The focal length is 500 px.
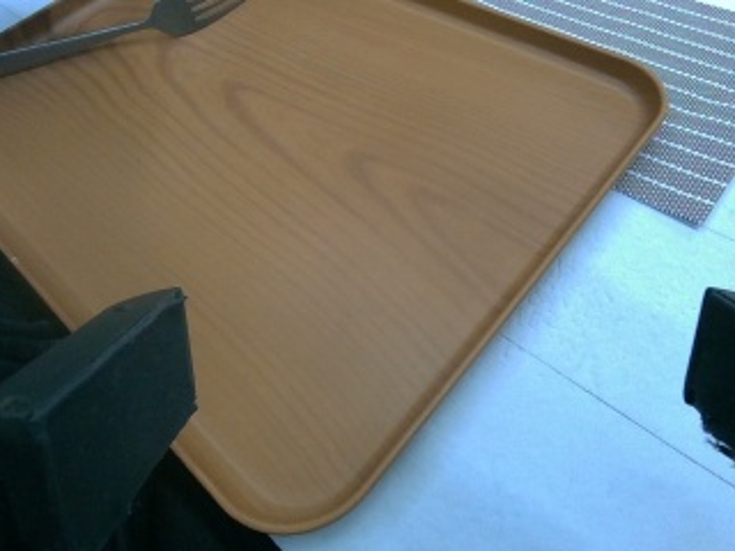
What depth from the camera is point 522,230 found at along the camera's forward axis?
8.30 inches

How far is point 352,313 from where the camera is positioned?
203mm

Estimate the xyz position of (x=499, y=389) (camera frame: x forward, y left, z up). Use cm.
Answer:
(18.2, -4.9, -4.2)

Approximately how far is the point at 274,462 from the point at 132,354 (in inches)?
4.65

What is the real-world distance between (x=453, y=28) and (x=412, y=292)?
0.176 metres

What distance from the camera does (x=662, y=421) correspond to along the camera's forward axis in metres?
0.167

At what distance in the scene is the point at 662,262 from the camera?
0.197 metres

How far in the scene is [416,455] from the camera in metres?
0.175

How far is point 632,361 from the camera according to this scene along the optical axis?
0.588 ft

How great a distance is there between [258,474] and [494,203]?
146 mm

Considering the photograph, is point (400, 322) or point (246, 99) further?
point (246, 99)

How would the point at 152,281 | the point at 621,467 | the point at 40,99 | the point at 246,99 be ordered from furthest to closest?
the point at 40,99
the point at 246,99
the point at 152,281
the point at 621,467

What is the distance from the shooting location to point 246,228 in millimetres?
236

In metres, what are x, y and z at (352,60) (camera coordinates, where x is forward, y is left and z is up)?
(0.287, 0.008, 0.124)

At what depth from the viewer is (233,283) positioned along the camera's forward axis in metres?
0.221

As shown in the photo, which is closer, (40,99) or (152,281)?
(152,281)

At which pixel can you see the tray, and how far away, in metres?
(308, 230), 0.229 metres

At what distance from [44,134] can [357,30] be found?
0.632 ft

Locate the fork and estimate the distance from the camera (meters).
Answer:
(79, 40), 0.333 meters
